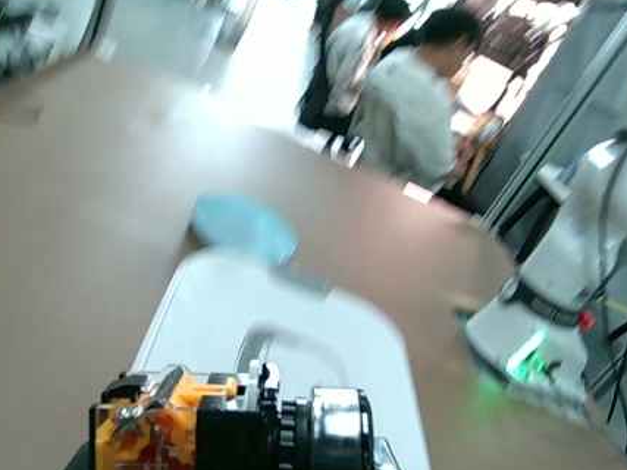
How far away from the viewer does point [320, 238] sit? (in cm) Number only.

108.8

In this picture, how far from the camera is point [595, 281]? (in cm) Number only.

89.9

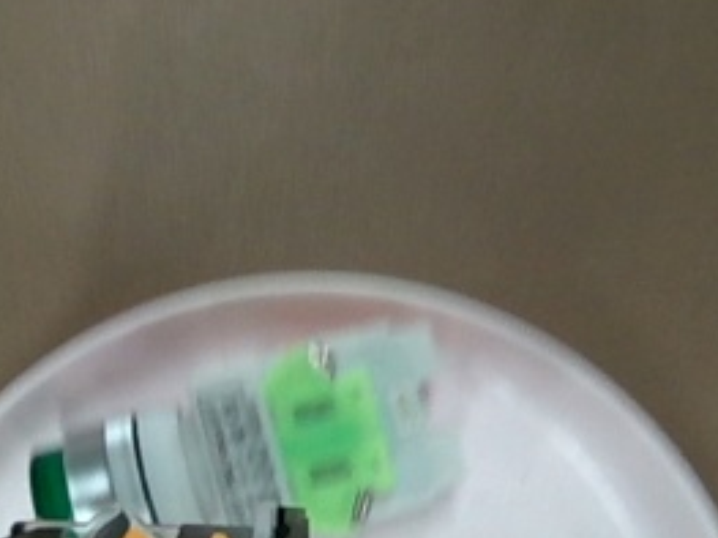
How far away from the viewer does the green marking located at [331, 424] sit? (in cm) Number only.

19.8

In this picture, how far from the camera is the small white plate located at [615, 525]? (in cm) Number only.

23.0

